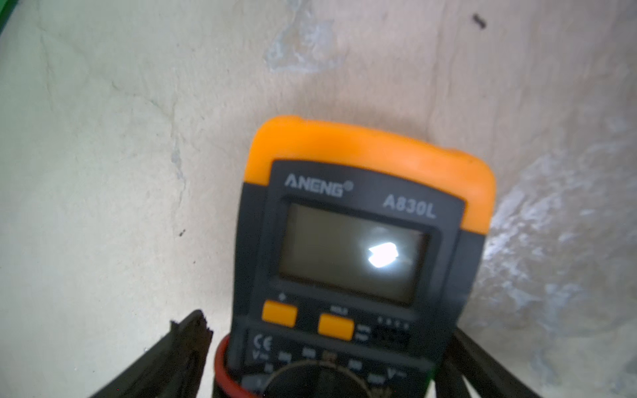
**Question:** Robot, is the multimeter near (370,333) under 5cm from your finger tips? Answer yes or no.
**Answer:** yes

